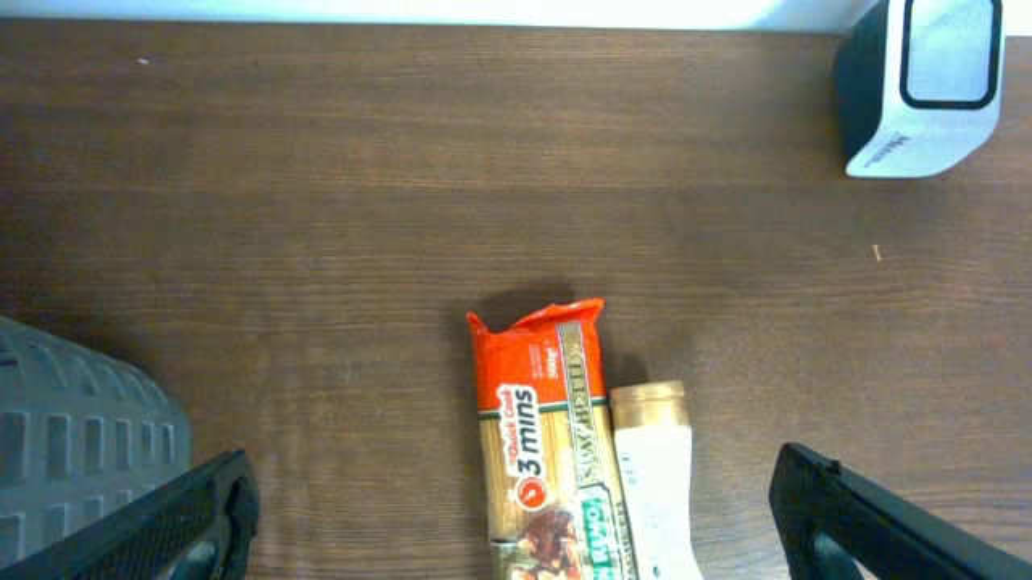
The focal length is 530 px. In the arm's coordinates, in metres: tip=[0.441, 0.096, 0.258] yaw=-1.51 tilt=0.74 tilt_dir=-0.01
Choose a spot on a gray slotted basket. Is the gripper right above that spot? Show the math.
Gray slotted basket: at (94, 427)
Going straight down, the gripper lands at: (493, 451)
Offset right in the picture ≈ -0.180 m
Offset up in the picture ≈ 0.010 m
Picture right, in the arm's axes = (cos(yaw), sin(yaw)) = (cos(-1.51), sin(-1.51)) = (0.061, -0.998)
Picture up, in the arm's axes = (-sin(yaw), cos(yaw)) = (0.998, 0.061)
Move = offset right × picture right + offset up × picture up = -0.180 × (0.061, -0.998) + 0.010 × (0.998, 0.061) = (-0.001, 0.180) m
Goal = tip + move = (0.441, 0.096) + (-0.001, 0.180) = (0.440, 0.276) m
Distance to move = √((-0.001)² + 0.180²) = 0.180 m
Lined up (within 0.02 m)? 0.180 ≥ 0.02, so no
